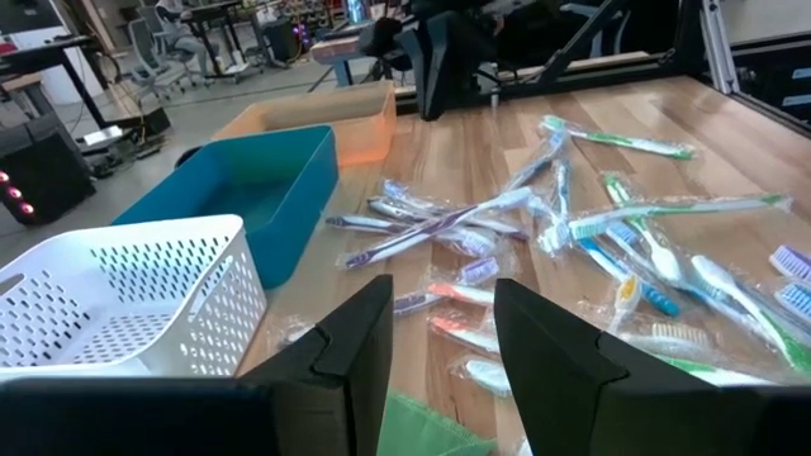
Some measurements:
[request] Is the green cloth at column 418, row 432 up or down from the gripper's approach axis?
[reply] Down.
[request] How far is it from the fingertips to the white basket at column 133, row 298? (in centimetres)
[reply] Approx. 38.5cm.
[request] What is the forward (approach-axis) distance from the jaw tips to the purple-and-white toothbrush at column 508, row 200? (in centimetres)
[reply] Approx. 29.0cm.
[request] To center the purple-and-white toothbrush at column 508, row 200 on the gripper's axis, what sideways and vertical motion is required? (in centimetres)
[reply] Right by 8.7cm / down by 5.3cm.
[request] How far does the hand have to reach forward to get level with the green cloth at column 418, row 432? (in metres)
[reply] Approx. 0.091m.
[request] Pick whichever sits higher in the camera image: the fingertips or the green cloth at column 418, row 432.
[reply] The fingertips.
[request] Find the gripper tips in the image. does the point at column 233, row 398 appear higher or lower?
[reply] Lower.
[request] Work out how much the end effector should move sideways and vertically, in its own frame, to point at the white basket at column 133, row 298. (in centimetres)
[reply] Left by 26.9cm / down by 13.4cm.
